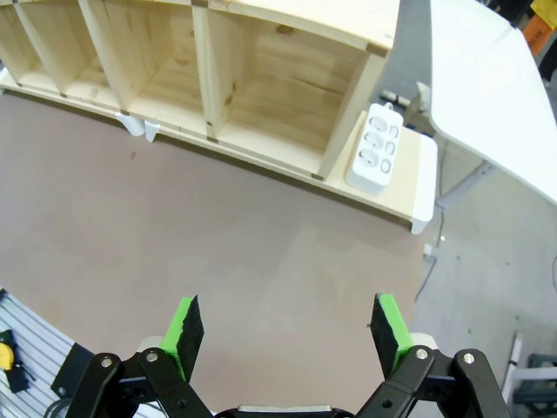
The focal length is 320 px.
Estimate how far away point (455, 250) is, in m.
1.606
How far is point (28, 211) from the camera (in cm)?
49.4
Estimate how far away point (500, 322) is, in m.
1.464
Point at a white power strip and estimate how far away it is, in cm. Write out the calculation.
Location: (376, 148)
Edge pixels: (359, 142), (395, 154)
Size in pixels = sqrt((395 - 359)**2 + (154 - 142)**2) = 38 px
Actual size ~ 6.6 cm
Depth = focal length * actual size / size in pixels = 320 * 6.6 / 38 = 55.6 cm
